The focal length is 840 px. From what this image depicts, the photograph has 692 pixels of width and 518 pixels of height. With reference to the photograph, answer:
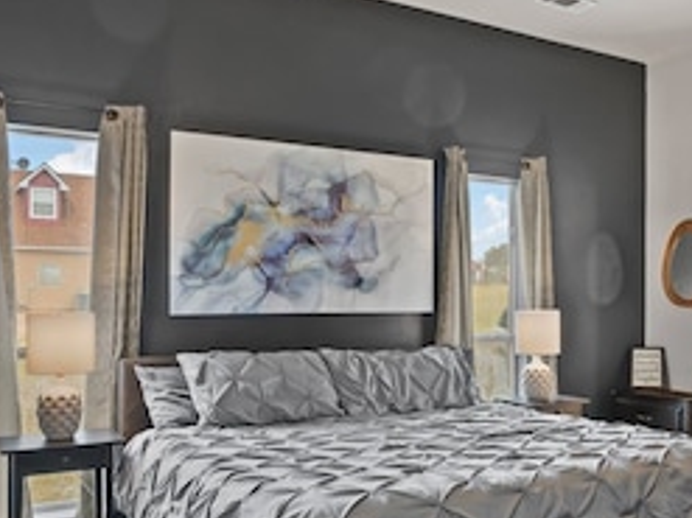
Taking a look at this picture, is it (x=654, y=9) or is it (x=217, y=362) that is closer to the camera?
(x=217, y=362)

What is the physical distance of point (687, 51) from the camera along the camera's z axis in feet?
19.9

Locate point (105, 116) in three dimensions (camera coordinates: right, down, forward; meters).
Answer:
(-1.17, -0.71, 4.52)

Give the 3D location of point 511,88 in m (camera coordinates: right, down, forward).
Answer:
(1.17, -1.18, 5.81)

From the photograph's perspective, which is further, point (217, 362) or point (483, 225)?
point (483, 225)

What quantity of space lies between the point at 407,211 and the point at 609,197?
1849 mm

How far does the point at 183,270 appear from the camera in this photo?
4.66 meters

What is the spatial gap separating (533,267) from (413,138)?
123 cm

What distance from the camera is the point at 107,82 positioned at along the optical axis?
4.59 meters

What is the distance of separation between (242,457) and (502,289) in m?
3.00

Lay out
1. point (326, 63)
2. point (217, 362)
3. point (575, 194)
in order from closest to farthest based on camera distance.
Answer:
point (217, 362)
point (326, 63)
point (575, 194)

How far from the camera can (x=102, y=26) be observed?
459cm

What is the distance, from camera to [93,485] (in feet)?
14.3

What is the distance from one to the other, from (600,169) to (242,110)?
279 centimetres

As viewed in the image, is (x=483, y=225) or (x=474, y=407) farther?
(x=483, y=225)

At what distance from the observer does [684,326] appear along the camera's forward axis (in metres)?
5.92

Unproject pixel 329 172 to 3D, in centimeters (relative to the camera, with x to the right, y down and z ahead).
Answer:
(-7, -50, 504)

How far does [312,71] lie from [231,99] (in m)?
0.54

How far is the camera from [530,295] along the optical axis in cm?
569

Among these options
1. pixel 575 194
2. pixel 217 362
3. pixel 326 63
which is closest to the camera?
pixel 217 362

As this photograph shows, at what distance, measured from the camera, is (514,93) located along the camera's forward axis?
19.1 feet

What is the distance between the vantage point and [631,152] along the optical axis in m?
6.32

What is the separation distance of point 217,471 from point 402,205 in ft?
8.42
